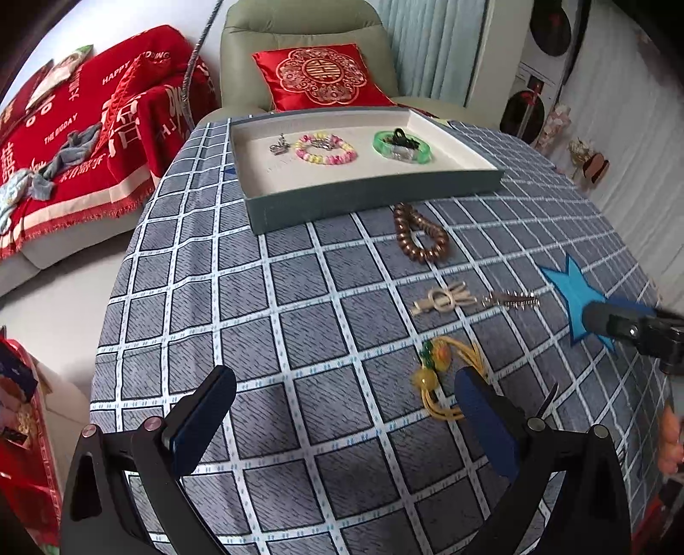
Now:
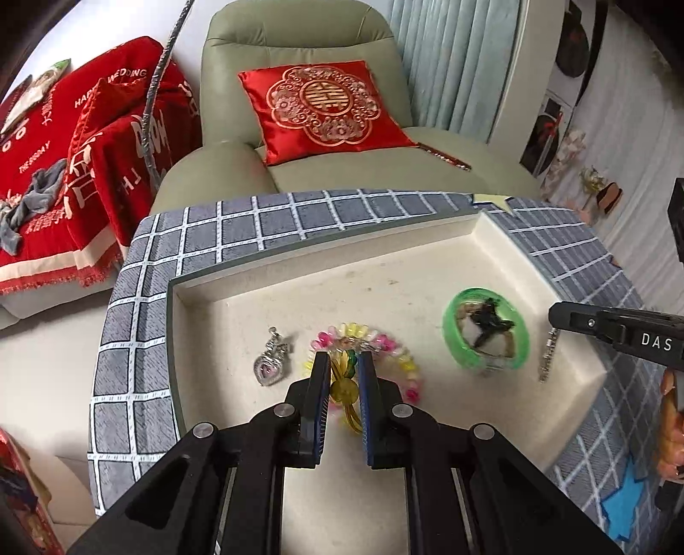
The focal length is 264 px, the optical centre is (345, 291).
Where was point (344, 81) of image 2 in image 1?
[337, 59]
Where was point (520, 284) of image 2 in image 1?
[436, 143]
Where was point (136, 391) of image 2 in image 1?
[196, 171]
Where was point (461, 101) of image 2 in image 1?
[439, 73]
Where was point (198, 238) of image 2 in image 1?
hidden
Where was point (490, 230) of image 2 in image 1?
[416, 119]
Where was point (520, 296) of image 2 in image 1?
[436, 148]
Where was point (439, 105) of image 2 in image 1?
[422, 78]
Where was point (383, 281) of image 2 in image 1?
[341, 133]
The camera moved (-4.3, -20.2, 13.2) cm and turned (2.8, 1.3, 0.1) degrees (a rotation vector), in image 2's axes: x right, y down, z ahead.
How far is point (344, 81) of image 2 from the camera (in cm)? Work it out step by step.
In image 1: (337, 59)
Lens distortion: too large to triangulate
Depth: about 58.5 cm
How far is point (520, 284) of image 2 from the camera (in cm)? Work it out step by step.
In image 1: (436, 143)
Lens distortion: too large to triangulate
Depth: about 21.9 cm
